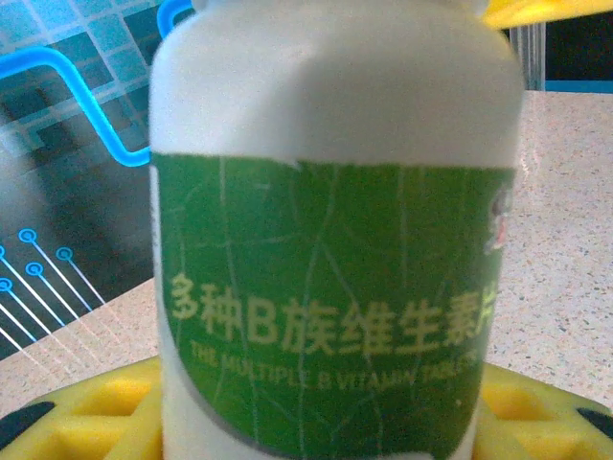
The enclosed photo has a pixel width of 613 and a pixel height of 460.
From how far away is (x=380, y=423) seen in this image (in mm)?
49

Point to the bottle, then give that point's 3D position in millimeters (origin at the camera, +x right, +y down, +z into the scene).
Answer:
(330,240), at (3, 1, 45)

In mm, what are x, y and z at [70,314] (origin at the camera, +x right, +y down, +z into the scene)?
(-308, 111, 482)

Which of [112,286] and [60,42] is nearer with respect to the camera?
[60,42]

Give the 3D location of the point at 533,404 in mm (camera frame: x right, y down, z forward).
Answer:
(39, 30, 64)

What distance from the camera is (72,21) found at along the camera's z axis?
387 mm

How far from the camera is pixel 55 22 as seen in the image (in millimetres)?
382

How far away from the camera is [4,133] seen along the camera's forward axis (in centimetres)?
39.4

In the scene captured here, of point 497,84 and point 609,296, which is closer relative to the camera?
point 497,84

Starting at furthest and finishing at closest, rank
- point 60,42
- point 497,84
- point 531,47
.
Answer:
point 531,47
point 60,42
point 497,84

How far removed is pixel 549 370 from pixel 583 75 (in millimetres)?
574

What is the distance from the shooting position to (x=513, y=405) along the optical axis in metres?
0.067

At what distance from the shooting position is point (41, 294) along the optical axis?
18.13 inches

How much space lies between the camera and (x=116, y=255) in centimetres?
48.4

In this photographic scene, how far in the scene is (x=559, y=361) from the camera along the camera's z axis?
24.1cm

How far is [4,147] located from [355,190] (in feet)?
1.616

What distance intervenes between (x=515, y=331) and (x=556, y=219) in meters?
0.142

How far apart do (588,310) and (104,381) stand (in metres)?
0.309
